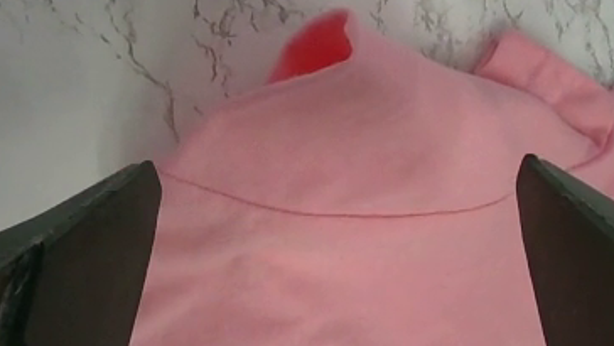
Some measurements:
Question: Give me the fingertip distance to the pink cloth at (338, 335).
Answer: 4.1 in.

